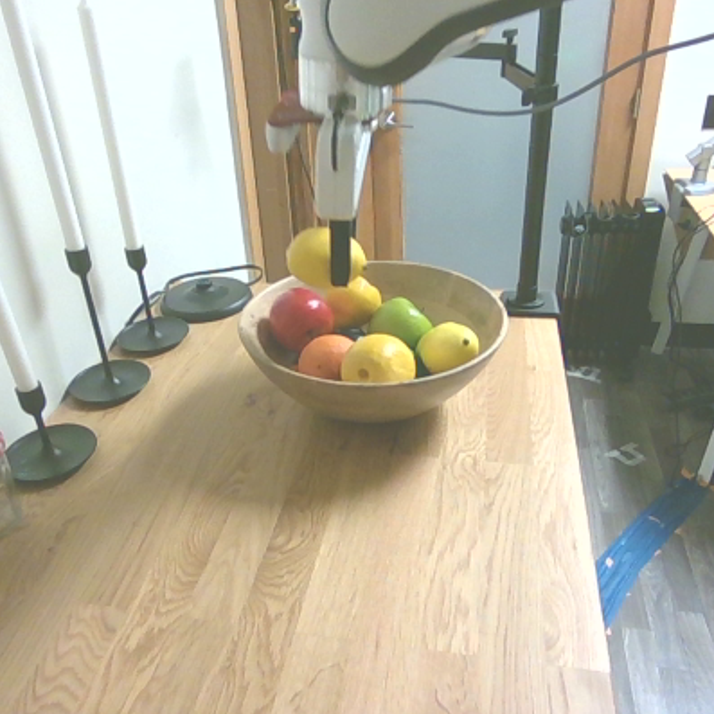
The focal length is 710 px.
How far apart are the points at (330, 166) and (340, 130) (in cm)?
3.2
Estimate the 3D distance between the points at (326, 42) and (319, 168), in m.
0.118
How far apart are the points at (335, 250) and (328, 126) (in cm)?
13.6
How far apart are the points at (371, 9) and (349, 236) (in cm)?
25.4
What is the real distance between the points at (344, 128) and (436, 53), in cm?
14.1
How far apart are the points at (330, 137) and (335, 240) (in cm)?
12.6
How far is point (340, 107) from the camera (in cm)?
62.4
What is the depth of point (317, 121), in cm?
67.7
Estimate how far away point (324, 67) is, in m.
0.627
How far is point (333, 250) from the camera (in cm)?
72.9
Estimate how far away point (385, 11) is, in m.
0.487
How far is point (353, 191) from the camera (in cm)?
62.8
